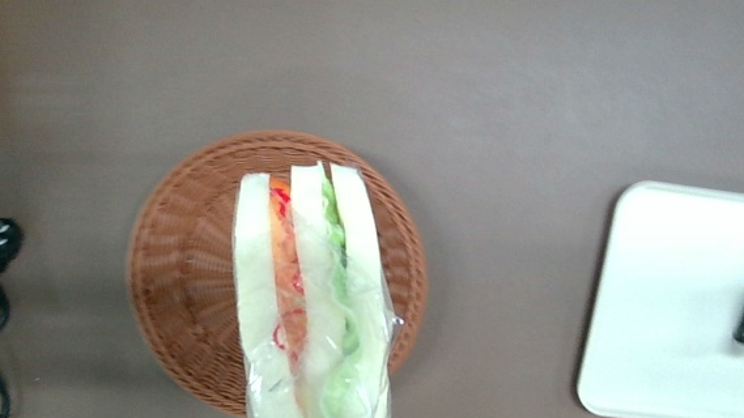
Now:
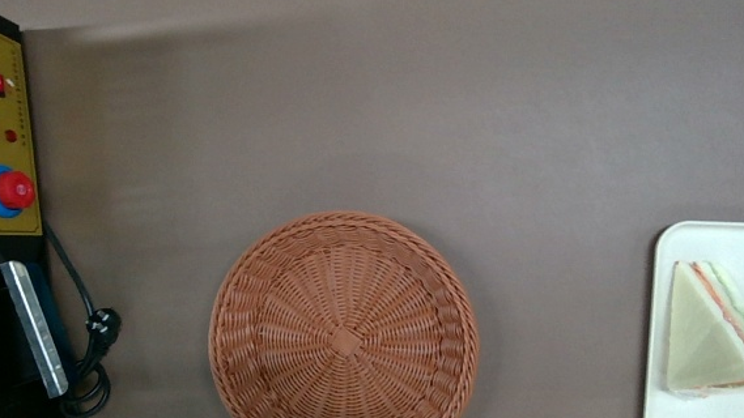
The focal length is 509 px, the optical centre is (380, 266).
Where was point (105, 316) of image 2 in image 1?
[3, 227]
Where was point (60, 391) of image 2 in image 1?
out of view
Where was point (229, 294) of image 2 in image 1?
[154, 214]
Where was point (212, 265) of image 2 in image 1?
[135, 180]
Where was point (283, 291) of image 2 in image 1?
[216, 217]
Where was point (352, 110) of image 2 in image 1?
[310, 16]
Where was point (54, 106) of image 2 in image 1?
out of view
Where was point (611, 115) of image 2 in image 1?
[590, 59]
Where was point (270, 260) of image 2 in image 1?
[203, 180]
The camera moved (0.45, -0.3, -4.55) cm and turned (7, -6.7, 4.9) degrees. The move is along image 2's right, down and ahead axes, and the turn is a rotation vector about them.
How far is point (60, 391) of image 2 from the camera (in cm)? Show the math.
Same point in image 1: out of view, so can't triangulate
Depth ≈ 53.6 cm
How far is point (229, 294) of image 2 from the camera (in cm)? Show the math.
Same point in image 1: (154, 214)
Lens distortion: small
Corrected for the turn = (154, 214) rotated by (-7, 6.7, -4.9) degrees = (222, 293)
Disparity in x = 222 - 229 = -7 px, too small to triangulate
Depth ≈ 55.6 cm
